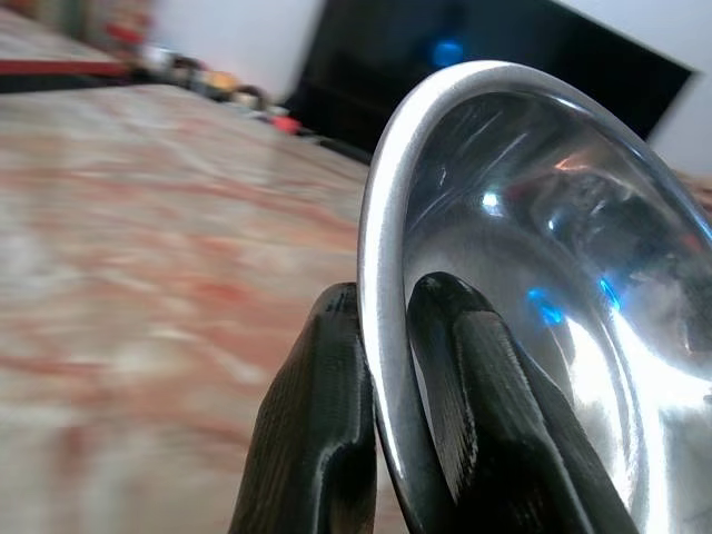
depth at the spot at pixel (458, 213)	144mm.
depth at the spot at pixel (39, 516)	176mm.
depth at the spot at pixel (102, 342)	261mm.
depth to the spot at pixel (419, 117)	95mm.
